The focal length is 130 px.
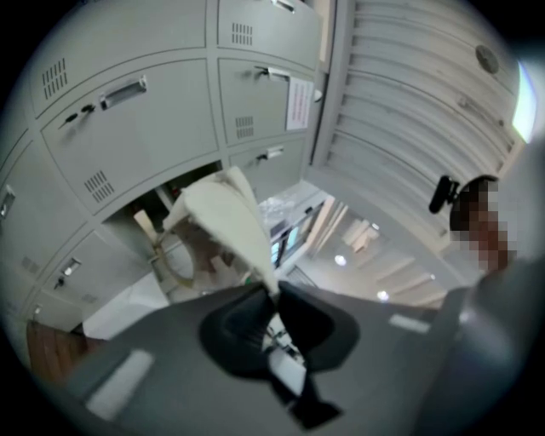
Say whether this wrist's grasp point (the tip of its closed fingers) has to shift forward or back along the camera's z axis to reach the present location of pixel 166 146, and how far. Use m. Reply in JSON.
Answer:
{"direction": "forward", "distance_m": 0.132}

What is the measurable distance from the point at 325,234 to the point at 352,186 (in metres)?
4.240

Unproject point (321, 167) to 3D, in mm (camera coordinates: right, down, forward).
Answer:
(654, -702, 1671)

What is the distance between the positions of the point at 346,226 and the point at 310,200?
3040 mm

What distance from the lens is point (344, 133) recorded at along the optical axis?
4.198 feet

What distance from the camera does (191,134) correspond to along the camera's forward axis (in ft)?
0.879

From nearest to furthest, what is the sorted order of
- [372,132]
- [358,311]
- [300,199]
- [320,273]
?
[358,311], [372,132], [300,199], [320,273]

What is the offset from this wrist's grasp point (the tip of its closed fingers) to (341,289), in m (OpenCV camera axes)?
(2.941, 3.115, 4.714)

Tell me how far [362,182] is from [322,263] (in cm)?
514.6

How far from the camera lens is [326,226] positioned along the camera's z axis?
16.690ft

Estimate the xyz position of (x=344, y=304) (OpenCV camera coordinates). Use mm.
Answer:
(40, 50, 59)

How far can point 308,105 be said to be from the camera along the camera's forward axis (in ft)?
1.519

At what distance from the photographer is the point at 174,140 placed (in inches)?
9.79

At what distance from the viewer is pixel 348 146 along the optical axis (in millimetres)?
1332

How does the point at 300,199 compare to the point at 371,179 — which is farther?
the point at 300,199

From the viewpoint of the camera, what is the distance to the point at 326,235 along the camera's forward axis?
5278 mm

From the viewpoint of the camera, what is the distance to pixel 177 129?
0.778 ft

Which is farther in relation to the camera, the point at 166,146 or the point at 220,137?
the point at 220,137

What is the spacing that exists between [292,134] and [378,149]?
1250mm

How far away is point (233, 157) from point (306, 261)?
20.034 ft

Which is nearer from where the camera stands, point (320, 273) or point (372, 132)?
point (372, 132)

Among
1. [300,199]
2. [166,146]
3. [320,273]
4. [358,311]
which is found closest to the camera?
[358,311]

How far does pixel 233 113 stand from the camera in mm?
309

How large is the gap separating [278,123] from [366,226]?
4.901m

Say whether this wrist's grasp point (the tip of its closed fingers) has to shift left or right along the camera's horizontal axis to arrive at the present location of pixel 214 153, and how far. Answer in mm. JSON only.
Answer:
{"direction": "left", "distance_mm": 195}

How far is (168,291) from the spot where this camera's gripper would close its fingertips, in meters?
0.499

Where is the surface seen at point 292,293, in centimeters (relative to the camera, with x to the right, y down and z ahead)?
(1.3, 5.6, 8.5)
